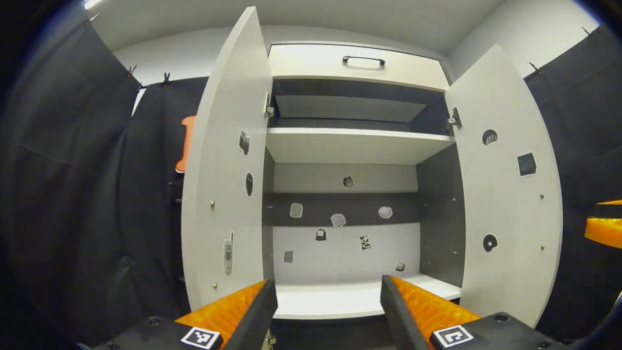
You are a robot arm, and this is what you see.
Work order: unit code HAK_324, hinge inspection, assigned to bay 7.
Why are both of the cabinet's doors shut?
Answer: They are not shut; both doors are open.
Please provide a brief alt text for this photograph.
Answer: An open cabinet with pale doors stands between dark curtains, with orange-tipped gripper fingers in the foreground.
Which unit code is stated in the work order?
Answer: The unit code stated in the work order is HAK_324.
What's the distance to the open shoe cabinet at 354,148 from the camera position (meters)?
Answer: 0.622
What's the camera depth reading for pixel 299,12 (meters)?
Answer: 1.644
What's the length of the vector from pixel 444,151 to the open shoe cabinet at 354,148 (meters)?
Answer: 0.284
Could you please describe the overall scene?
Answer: A pale cabinet stands with both doors open, showing shelves and an interior dotted with small stickers or pictures. Dark fabric hangs on either side of it. Two dark gripper fingers with orange parts and black-and-white square markers extend into the lower part of the view.
